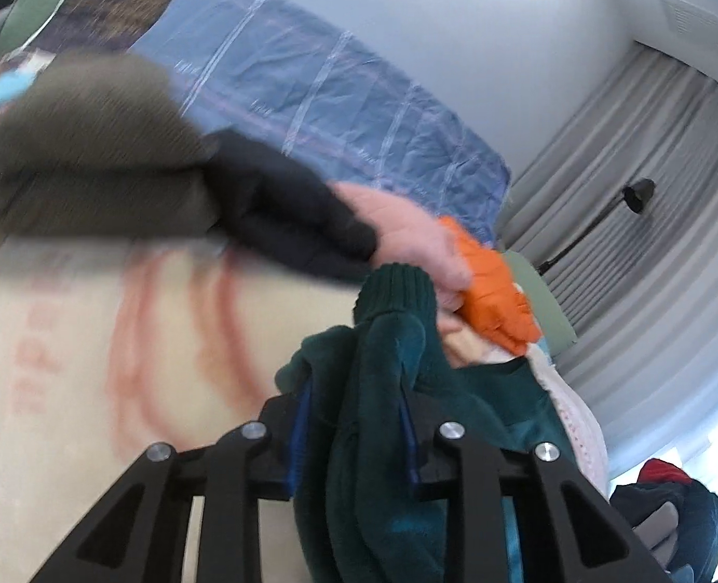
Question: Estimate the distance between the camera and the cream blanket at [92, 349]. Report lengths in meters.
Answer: About 0.159 metres.

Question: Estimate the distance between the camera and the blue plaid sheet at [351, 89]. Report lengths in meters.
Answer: About 0.880 metres.

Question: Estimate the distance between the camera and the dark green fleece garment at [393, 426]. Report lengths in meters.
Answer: About 0.091 metres.

